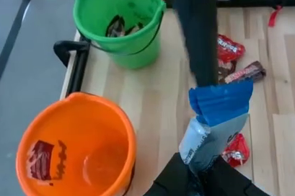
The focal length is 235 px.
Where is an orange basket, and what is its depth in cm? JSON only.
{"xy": [75, 159], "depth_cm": 42.5}
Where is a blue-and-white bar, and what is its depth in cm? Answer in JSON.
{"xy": [214, 125], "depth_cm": 8.3}
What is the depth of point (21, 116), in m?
1.45
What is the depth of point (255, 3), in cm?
55.2
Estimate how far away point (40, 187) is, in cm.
32.6
